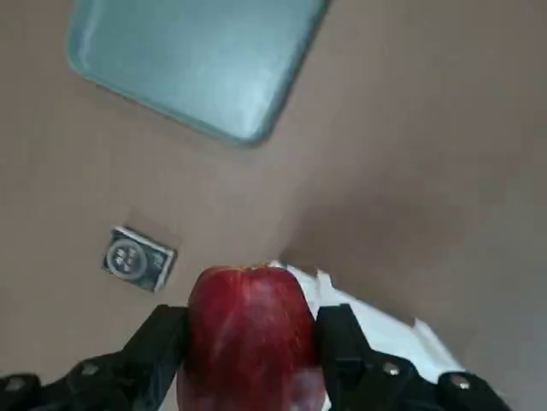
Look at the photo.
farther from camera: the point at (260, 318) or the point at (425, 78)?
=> the point at (425, 78)
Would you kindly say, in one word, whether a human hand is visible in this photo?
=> No
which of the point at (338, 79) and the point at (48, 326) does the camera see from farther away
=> the point at (48, 326)
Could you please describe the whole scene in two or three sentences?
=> A black two-fingered gripper is at the bottom of the view, with a shiny red apple between its fingers. Beyond it is a plain brownish surface with a teal tray-like object and a small dark, rectangular item with a round marking. Something white with an angular edge is partly hidden behind the apple and gripper.
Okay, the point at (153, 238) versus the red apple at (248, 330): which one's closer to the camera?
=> the red apple at (248, 330)
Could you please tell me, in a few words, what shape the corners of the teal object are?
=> Smoothly rounded
